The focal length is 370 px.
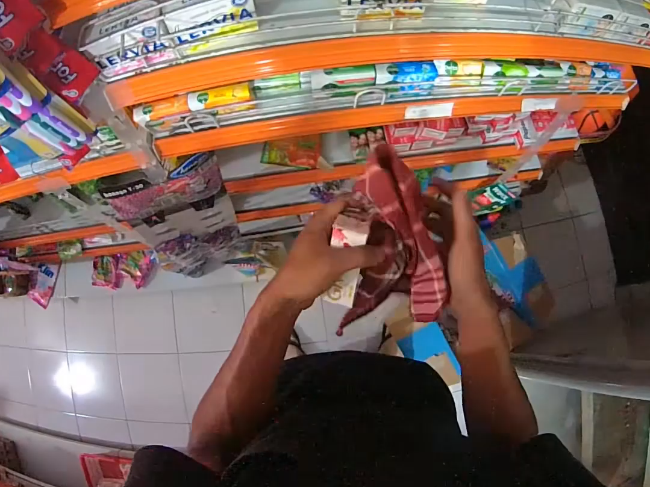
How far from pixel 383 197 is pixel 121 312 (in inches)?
55.42

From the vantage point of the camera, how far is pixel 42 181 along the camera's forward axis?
1.611 ft

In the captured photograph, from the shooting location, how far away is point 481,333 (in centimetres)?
36.9

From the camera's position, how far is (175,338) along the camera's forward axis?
1384mm

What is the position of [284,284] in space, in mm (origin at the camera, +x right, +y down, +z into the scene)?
(-41, 42, 374)

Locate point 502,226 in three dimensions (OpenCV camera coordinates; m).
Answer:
(0.728, -0.057, 1.395)

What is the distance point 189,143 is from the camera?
0.516 m

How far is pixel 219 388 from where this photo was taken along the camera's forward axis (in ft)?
1.274

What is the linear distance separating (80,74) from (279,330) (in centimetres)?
34.9

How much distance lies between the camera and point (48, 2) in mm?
206

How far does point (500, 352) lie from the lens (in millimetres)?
373

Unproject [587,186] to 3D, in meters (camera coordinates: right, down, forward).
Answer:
(1.233, -0.231, 1.407)

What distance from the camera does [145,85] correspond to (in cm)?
36.4

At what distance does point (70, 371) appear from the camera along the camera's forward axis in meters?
1.379
